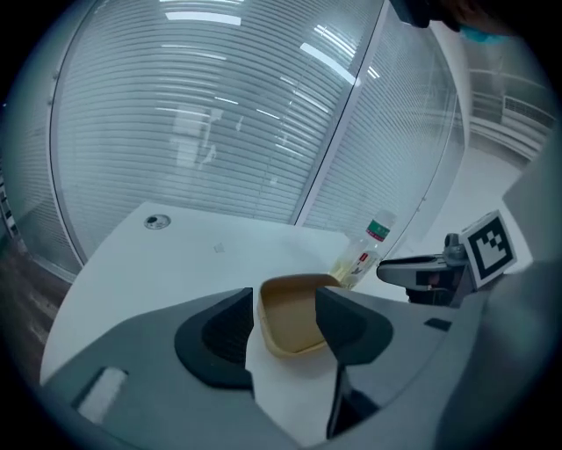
At what distance from the camera does the surface at column 194, row 264 appear?
A. 109 mm
B. 213 mm
B
Which lies at the greater depth: the surface at column 352, row 193 or the surface at column 266, row 262?
A. the surface at column 352, row 193
B. the surface at column 266, row 262
A
From the surface at column 322, row 243, how far is the surface at column 194, row 264?
A. 392 mm
B. 829 mm
A
Is the surface at column 196, row 188 less than 600 mm away from where the picture was taken?
A. Yes
B. No
A
distance camera the surface at column 262, row 190
A. 785 mm
B. 427 mm
B
Which of the surface at column 322, row 243 and the surface at column 374, row 188 is the camera farther from?
A. the surface at column 322, row 243
B. the surface at column 374, row 188
B
Let me check the distance from the surface at column 266, row 262 to the surface at column 262, row 190.
A. 242 mm
B. 352 mm
A
How far off is the surface at column 374, row 188 from the surface at column 352, row 193?
A. 150 mm
B. 28 mm
C. 50 mm
D. 86 mm
A
